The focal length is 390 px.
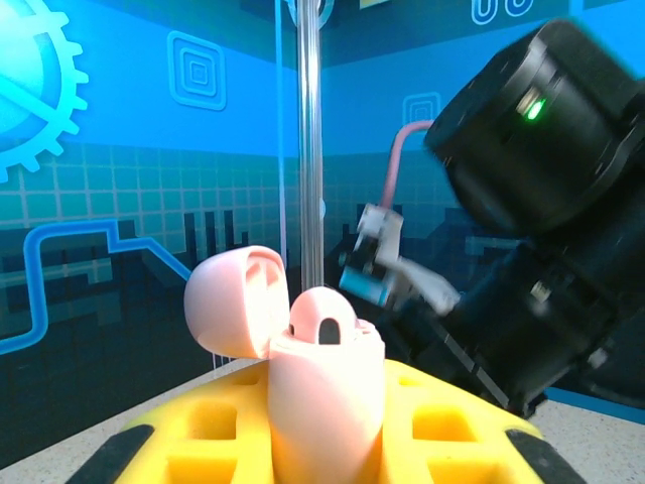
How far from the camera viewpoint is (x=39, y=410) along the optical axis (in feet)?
1.662

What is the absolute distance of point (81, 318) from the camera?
1.779 feet

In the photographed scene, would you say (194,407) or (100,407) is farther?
(100,407)

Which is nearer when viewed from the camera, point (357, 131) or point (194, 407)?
point (194, 407)

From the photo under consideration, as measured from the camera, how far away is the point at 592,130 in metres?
0.146

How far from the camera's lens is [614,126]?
0.494 feet

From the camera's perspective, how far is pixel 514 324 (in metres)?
0.176

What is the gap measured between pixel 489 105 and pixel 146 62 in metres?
0.606

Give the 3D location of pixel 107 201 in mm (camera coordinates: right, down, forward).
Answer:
(-311, -58, 563)

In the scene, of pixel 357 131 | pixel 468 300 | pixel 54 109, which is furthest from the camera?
pixel 357 131

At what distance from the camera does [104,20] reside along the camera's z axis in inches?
21.42

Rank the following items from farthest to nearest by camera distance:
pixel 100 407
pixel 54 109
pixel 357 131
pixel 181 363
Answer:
pixel 357 131 → pixel 181 363 → pixel 100 407 → pixel 54 109

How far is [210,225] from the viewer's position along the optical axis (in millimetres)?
711

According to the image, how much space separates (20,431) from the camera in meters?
0.491

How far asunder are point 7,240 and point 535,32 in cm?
57.1

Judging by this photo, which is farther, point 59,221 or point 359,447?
point 59,221

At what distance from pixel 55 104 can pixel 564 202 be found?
1.929ft

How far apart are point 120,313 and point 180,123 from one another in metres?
0.318

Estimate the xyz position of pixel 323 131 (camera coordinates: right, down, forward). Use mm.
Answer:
(1, -246, 879)

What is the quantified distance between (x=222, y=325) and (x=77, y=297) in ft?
1.845

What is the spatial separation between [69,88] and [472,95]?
1.803 ft

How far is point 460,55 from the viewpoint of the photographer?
687mm

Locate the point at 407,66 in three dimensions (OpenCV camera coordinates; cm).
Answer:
(16.3, -33.5, 74.6)
